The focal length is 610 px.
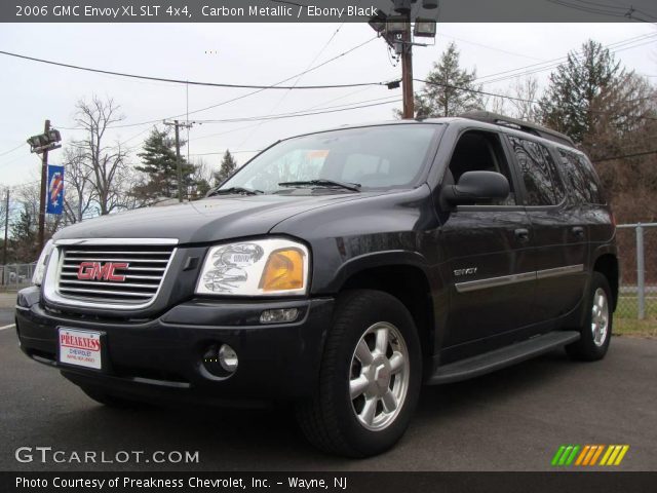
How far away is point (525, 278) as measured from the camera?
4203 millimetres

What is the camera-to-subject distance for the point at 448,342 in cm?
355

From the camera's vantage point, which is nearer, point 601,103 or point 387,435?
point 387,435

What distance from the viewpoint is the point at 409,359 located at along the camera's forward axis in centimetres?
321

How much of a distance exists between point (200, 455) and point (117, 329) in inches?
32.0

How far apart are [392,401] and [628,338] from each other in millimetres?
4926

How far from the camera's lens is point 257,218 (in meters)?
2.84

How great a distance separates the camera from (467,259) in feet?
12.0

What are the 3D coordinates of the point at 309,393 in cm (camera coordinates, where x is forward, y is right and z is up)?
(266, -8, -65)

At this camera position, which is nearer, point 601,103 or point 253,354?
point 253,354

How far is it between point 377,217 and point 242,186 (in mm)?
1502

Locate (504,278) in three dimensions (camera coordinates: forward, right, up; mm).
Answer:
(3980, 1156, -212)

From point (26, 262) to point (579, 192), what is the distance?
72104mm

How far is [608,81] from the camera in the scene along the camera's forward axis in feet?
137

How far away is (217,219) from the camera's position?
2.86m

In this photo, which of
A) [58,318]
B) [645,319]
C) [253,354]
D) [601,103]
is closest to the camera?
[253,354]

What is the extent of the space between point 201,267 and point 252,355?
18.0 inches

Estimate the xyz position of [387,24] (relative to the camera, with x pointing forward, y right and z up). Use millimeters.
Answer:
(17266, 1682, 6332)

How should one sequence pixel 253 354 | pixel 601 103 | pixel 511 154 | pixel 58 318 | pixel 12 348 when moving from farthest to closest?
pixel 601 103
pixel 12 348
pixel 511 154
pixel 58 318
pixel 253 354

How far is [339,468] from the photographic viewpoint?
284cm

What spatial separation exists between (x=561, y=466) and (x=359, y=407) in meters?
1.02

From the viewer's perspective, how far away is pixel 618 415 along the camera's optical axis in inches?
152
